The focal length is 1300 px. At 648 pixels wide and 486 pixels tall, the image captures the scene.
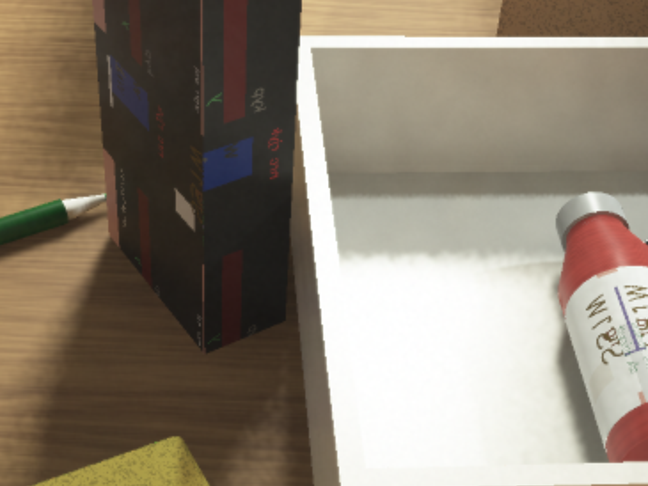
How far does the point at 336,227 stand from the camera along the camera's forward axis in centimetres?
60.6

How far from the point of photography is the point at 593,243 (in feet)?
1.779

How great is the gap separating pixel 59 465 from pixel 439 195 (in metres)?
0.233

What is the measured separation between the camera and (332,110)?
61.3cm

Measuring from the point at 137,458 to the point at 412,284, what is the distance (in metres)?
0.176

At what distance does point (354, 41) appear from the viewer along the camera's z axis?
0.594 metres

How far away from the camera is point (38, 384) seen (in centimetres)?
52.5

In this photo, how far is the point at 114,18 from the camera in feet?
1.650

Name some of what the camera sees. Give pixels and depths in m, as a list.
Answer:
- bottle [636,343]: 0.495 m

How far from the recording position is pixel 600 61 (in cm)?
60.7

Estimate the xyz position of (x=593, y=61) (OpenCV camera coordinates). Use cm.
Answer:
(12.5, -8.4, 60.7)

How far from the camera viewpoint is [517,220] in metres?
0.617

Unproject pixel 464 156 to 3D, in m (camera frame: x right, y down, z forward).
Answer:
(0.068, -0.042, 0.637)
